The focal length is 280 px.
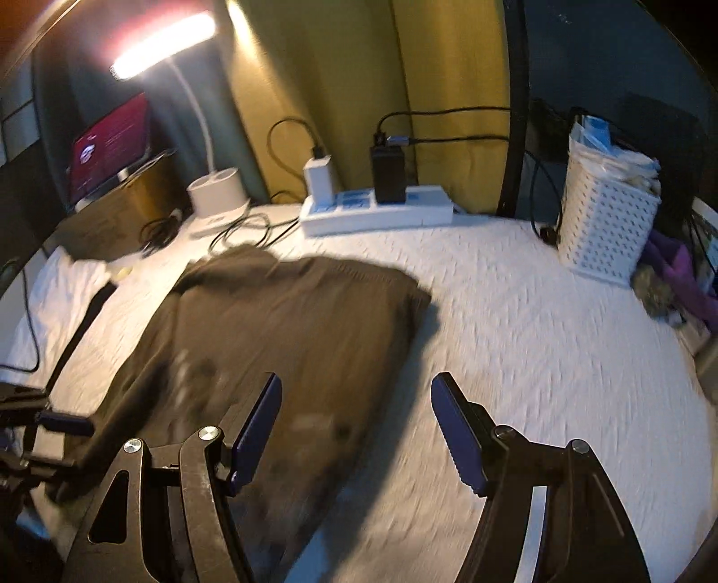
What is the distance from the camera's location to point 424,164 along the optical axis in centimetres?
32.1

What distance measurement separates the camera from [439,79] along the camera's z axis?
21.1 cm

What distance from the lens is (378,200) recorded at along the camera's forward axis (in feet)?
1.019

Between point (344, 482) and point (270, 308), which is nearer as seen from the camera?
point (344, 482)

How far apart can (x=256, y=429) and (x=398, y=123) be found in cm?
34.0

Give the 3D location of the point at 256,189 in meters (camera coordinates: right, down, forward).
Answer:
(-0.168, -0.195, 0.409)

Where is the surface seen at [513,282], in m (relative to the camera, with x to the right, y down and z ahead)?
(0.150, -0.022, 0.234)

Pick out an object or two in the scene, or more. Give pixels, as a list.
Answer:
- white perforated basket (606, 224)
- laptop (112, 144)

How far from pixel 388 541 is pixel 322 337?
14.2 cm

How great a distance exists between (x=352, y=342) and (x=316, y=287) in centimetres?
6.3

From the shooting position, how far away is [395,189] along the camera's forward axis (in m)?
0.299

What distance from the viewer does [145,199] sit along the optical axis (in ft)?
1.108

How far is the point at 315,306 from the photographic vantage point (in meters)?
0.213

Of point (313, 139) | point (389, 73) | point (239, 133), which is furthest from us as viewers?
point (239, 133)

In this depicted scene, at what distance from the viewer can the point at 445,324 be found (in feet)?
0.695

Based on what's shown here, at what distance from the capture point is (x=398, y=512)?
12.1cm

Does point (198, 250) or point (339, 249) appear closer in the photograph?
point (339, 249)

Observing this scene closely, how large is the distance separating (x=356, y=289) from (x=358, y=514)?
0.534ft
